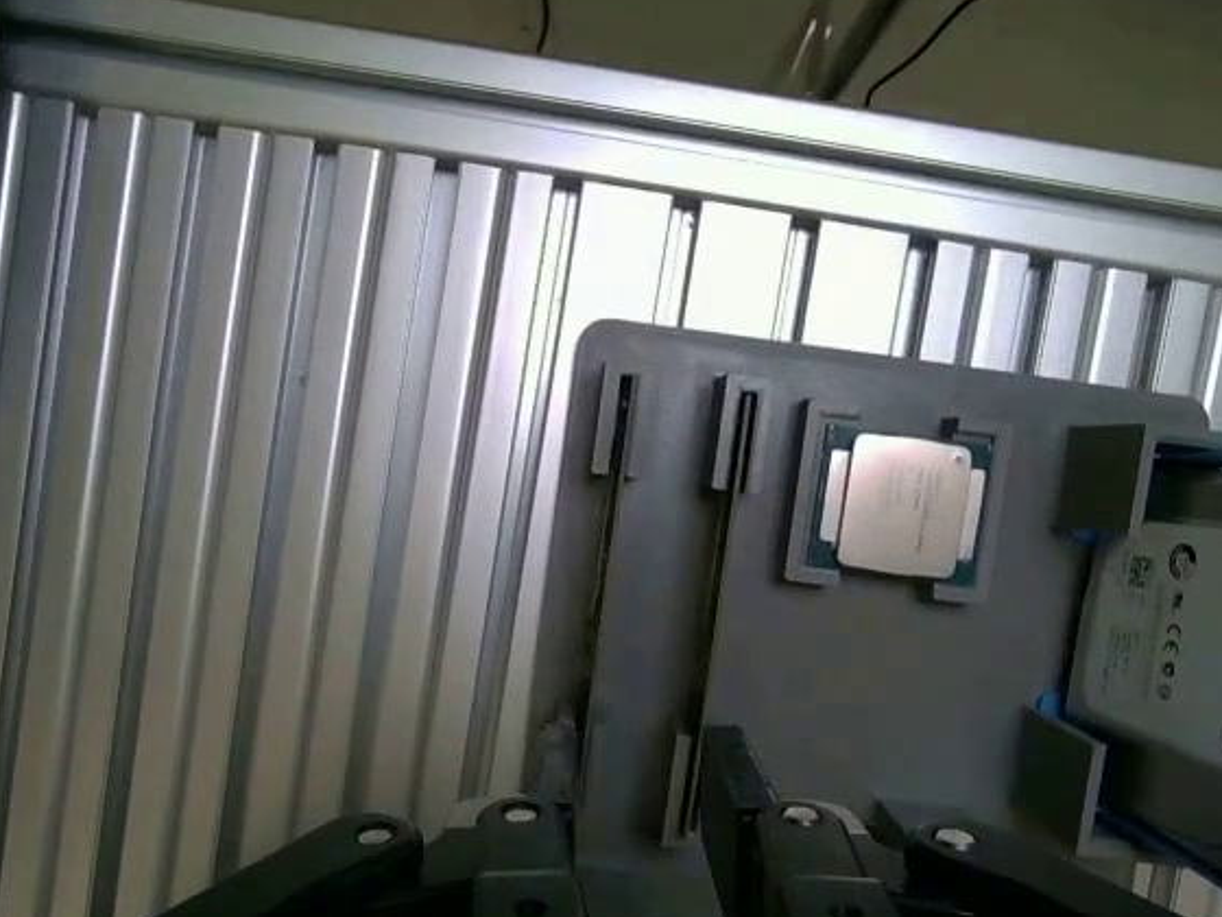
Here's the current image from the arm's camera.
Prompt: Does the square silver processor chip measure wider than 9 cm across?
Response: No

